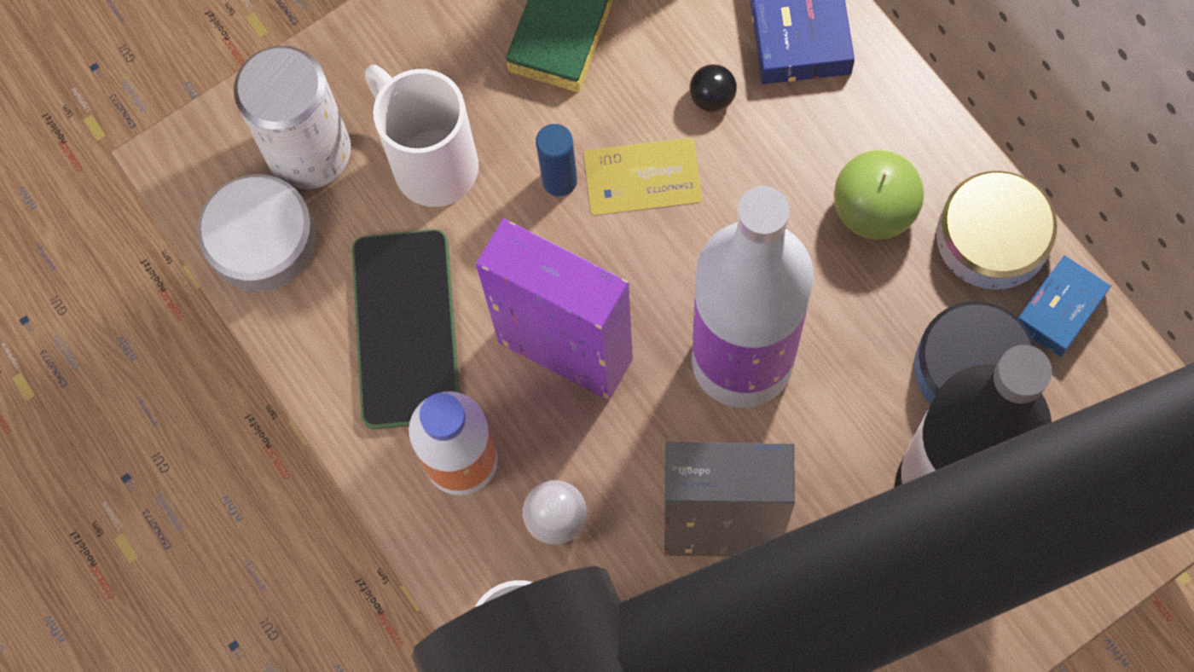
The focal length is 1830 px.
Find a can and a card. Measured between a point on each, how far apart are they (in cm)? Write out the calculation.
Can: at (257, 233), depth ≈ 136.9 cm
Card: at (642, 176), depth ≈ 141.0 cm
Difference across the image ≈ 29.3 cm
Depth difference = 141.0 − 136.9 = 4.1 cm
Total distance = √(difference across the image² + depth difference²) = √(29.3² + 4.1²) = 29.6 cm
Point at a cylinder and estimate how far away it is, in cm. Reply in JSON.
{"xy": [556, 159], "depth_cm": 133.8}
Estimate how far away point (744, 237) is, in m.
1.094
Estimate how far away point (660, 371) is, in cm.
136.3
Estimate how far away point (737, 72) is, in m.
1.434
